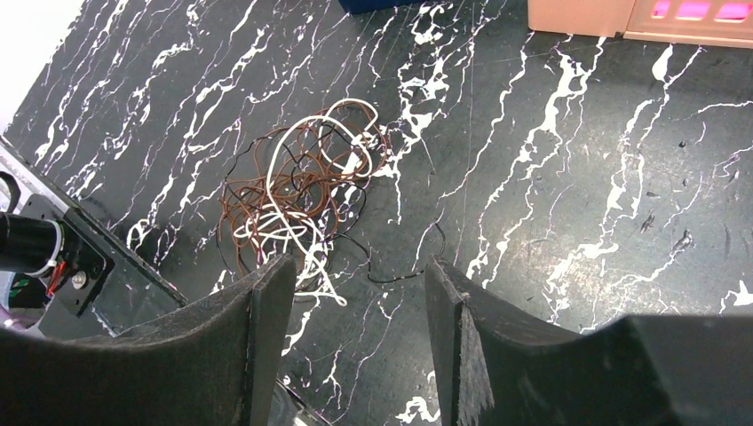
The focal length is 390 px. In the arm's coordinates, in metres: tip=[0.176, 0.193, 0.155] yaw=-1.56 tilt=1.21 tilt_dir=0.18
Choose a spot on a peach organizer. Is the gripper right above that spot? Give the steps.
Peach organizer: pixel (699, 22)
Spot straight below the gripper: (442, 295)
Gap right in the picture ≈ 0.181 m
Gap up in the picture ≈ 0.162 m
Picture right, in the arm's axes = (cos(yaw), sin(yaw)) = (cos(-1.56), sin(-1.56)) = (0.011, -1.000)
Picture up, in the arm's axes = (-sin(yaw), cos(yaw)) = (1.000, 0.011)
Move = gap right · picture right + gap up · picture up = 0.181 · (0.011, -1.000) + 0.162 · (1.000, 0.011) = (0.164, -0.179) m
Goal = tip + move = (0.176, 0.193) + (0.164, -0.179) = (0.340, 0.014) m
Distance to move = √(0.164² + (-0.179)²) = 0.243 m
Lined up (within 0.02 m)? 0.243 ≥ 0.02, so no
